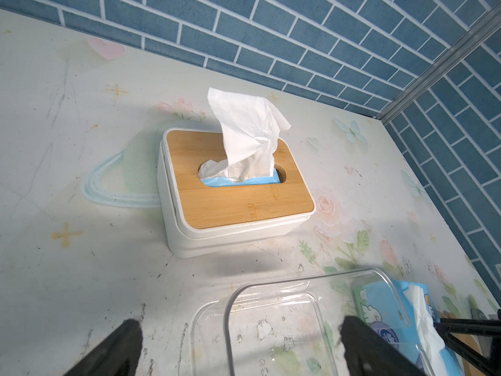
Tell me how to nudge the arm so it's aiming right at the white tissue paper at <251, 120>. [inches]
right by 0.4 inches, up by 2.5 inches
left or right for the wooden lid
left
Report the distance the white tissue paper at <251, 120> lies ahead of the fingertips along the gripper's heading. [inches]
5.5 inches
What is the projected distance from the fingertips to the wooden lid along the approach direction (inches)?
4.8 inches
